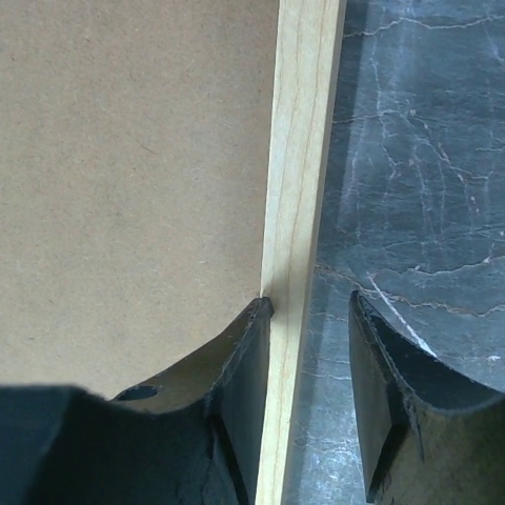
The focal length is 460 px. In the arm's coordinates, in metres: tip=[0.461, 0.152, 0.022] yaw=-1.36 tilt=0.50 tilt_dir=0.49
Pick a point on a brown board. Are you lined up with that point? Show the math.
Brown board: pixel (69, 113)
Where the gripper would land: (312, 296)
Gap right in the picture ≈ -0.077 m
Gap up in the picture ≈ 0.059 m
Picture right, in the arm's axes = (cos(yaw), sin(yaw)) = (cos(-1.36), sin(-1.36)) = (0.209, -0.978)
Picture up, in the arm's axes = (-sin(yaw), cos(yaw)) = (0.978, 0.209)
Move = gap right · picture right + gap up · picture up = -0.077 · (0.209, -0.978) + 0.059 · (0.978, 0.209) = (0.042, 0.088) m
New position = tip + move = (0.461, 0.152) + (0.042, 0.088) = (0.503, 0.240) m
Length of the move = √(0.042² + 0.088²) = 0.098 m
Lined up (within 0.02 m)? 0.098 ≥ 0.02, so no
